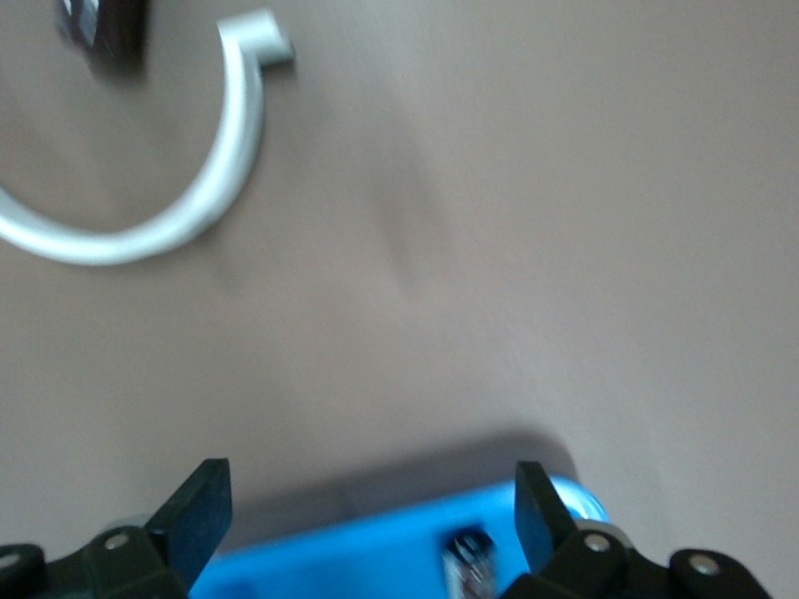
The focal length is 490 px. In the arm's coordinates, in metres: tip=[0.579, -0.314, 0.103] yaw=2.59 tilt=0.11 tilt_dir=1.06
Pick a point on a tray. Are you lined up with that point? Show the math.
Tray: pixel (373, 554)
Spot straight below the gripper: (384, 378)
Offset right in the picture ≈ -0.009 m
Offset up in the picture ≈ -0.112 m
Picture right, in the arm's axes = (cos(yaw), sin(yaw)) = (cos(2.59), sin(2.59)) = (-0.852, 0.524)
Picture up, in the arm's axes = (-sin(yaw), cos(yaw)) = (-0.524, -0.852)
Move = offset right × picture right + offset up × picture up = -0.009 × (-0.852, 0.524) + (-0.112) × (-0.524, -0.852) = (0.066, 0.091) m
New position = tip + move = (0.579, -0.314) + (0.066, 0.091) = (0.645, -0.223) m
Distance to move = √(0.066² + 0.091²) = 0.112 m
Lined up (within 0.02 m)? 0.112 ≥ 0.02, so no
